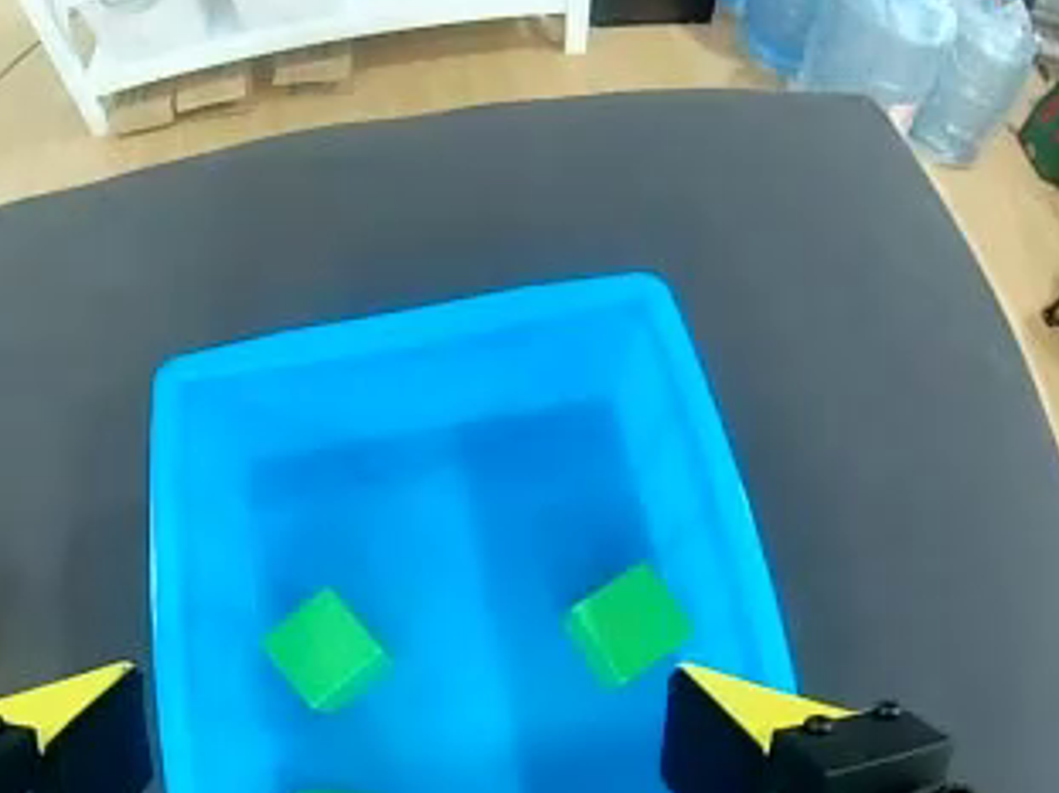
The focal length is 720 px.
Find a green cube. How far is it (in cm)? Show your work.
Location: (631, 621)
Opposite edges: (583, 656), (671, 597)
Apparent span = √((671 - 583)² + (656 - 597)²) = 106 px
Physical span ≈ 3.3 cm
Depth = focal length · physical span / apparent span = 720 · 3.3 / 106 = 22.4 cm
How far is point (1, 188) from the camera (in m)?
1.445
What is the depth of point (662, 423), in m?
0.228
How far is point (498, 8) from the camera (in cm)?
130.9
